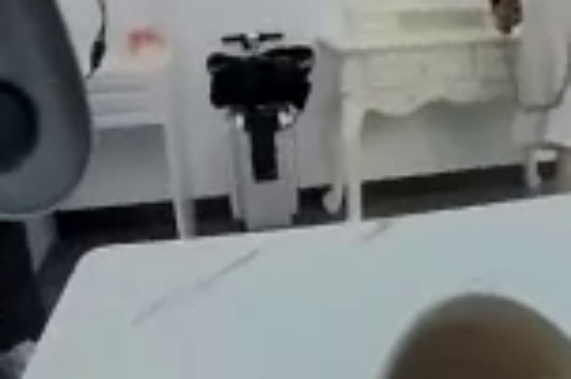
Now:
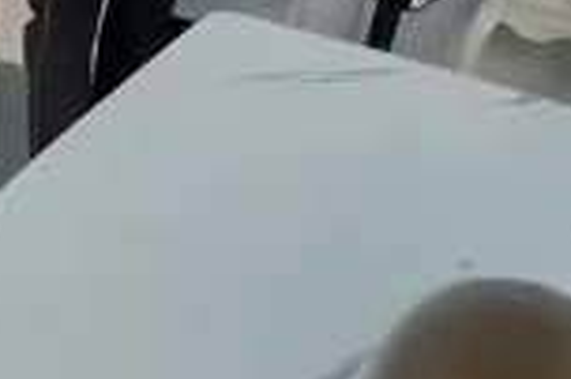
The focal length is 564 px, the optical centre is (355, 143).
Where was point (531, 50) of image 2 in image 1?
[405, 122]
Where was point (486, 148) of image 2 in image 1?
[353, 300]
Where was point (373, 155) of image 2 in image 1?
[254, 355]
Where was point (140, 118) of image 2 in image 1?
out of view
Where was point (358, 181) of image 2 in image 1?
out of view
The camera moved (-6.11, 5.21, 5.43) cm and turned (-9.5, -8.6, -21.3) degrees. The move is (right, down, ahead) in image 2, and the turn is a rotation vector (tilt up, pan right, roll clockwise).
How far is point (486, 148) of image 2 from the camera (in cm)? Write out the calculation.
Match in image 1: (353, 300)
Lens distortion: small
Without the rotation = (353, 300) rotated by (9.5, 8.6, 21.3) degrees = (396, 209)
Shift in x = 396 - 486 = -90 px
Pixels from centre = 396 - 355 = 41 px
Depth = (focal length * move right - pixels from centre * move ahead) / shift = (564 * (-6.11) - 41 * 5.43) / (-90) = (-3446.04 - 222.63) / (-90) = -3668.67 / (-90) = 40.8 cm
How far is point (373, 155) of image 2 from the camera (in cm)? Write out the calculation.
Match in image 1: (254, 355)
Lens distortion: too large to triangulate
Estimated depth ≈ 35.0 cm
